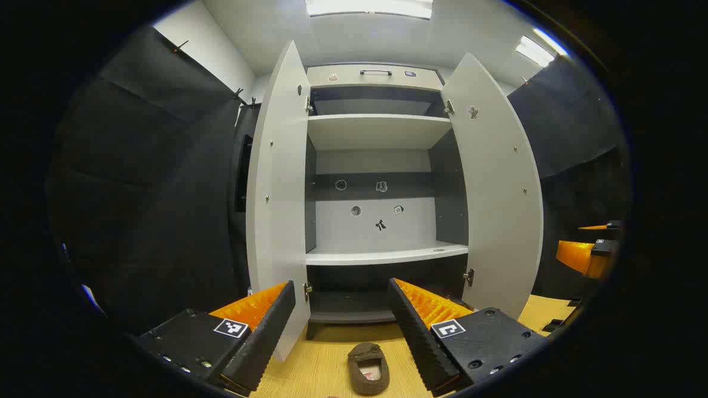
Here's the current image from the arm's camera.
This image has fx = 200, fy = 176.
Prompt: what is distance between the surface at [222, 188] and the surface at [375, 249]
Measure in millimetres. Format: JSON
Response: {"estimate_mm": 858}

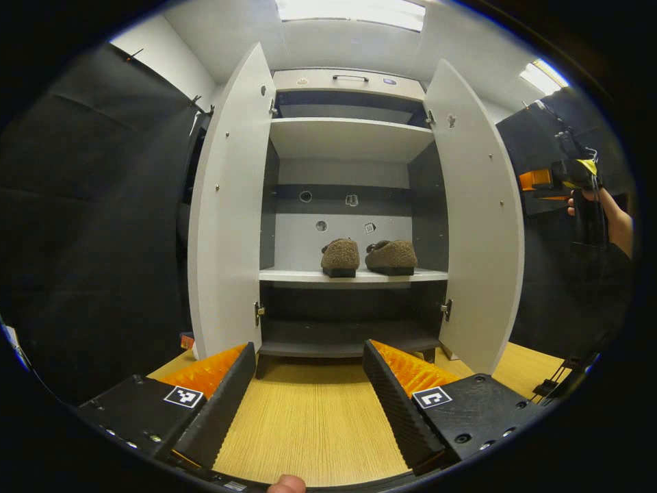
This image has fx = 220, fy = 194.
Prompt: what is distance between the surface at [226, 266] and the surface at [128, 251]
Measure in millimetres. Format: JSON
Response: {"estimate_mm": 644}

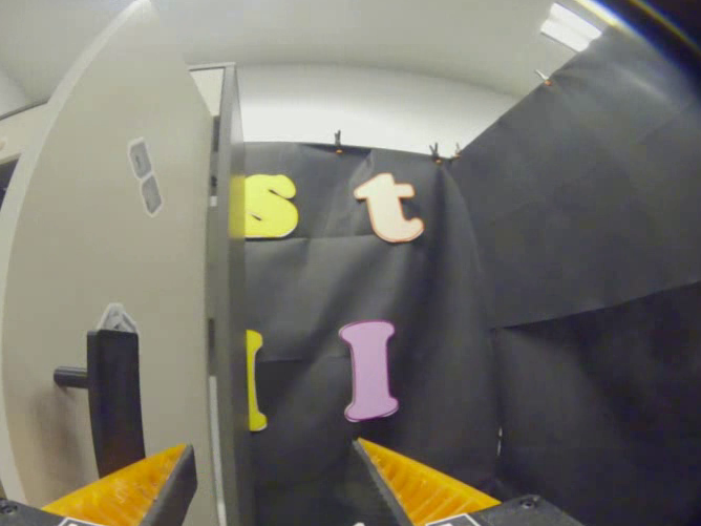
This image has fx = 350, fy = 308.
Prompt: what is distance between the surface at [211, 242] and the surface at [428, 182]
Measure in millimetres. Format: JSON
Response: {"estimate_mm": 939}

